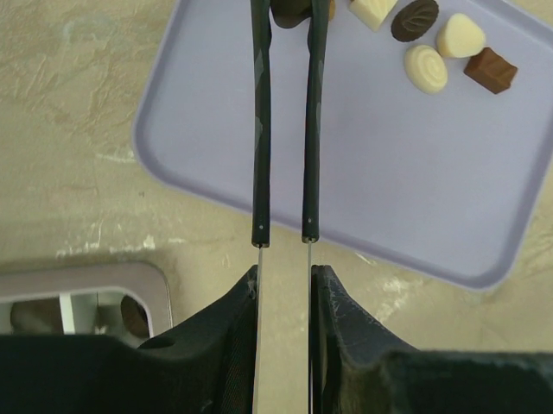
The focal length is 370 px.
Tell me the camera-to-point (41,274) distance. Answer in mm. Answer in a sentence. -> The distance from the camera to point (41,274) is 246 millimeters.
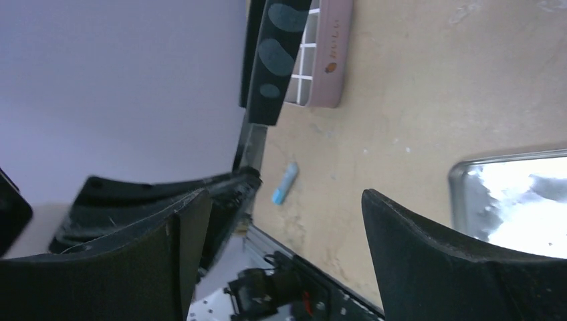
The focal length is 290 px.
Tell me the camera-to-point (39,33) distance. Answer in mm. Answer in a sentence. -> The distance from the camera to point (39,33) is 556 millimeters.
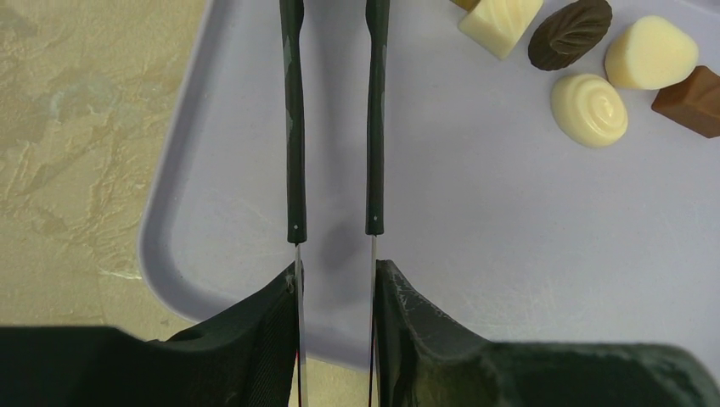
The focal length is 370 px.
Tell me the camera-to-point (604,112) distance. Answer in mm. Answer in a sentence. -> The distance from the camera to point (604,112) is 162 millimeters.
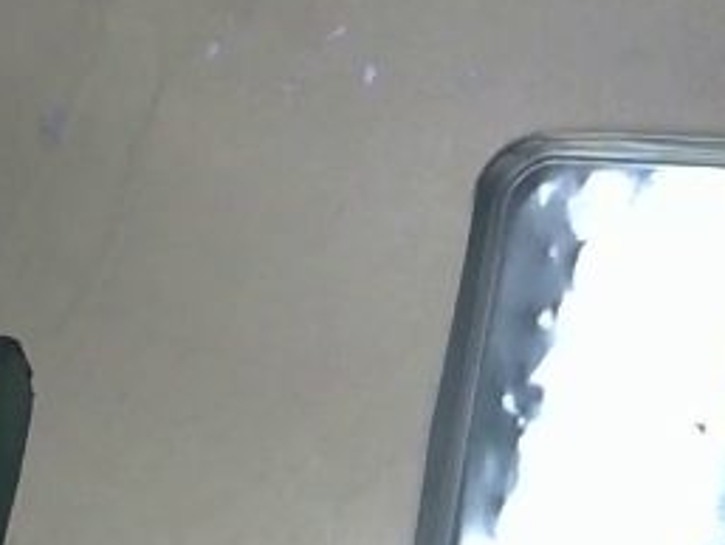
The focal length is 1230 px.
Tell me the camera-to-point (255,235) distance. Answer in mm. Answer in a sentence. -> The distance from the camera to point (255,235) is 430 millimeters.
